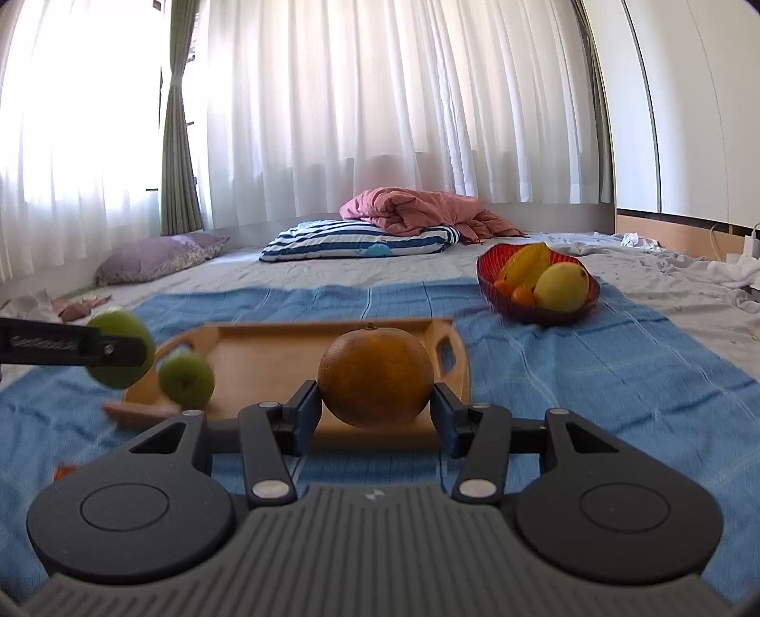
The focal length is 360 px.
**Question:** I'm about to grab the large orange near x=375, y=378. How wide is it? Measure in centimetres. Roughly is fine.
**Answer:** 4 centimetres

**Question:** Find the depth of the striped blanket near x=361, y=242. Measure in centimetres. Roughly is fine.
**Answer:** 117 centimetres

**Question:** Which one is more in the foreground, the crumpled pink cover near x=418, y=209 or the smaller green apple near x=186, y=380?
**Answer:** the smaller green apple

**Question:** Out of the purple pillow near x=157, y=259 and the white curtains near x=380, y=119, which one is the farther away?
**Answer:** the white curtains

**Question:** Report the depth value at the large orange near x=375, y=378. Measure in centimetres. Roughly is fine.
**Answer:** 12 centimetres

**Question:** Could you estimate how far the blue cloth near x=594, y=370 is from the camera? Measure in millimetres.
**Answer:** 331 millimetres

